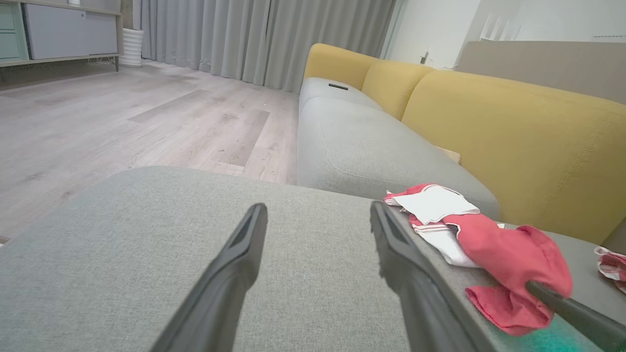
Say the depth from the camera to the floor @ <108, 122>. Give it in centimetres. Around 139.9 cm.
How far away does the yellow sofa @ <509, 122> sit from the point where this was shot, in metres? It's roughly 0.854 m from the lens.
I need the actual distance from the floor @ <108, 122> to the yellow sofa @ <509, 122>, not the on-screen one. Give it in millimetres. I'd say 1836 mm.
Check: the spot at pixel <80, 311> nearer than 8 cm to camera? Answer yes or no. no
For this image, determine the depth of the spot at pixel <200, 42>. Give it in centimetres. It's 336.6 cm away.
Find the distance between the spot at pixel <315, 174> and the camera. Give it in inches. I'd estimate 29.1 in.
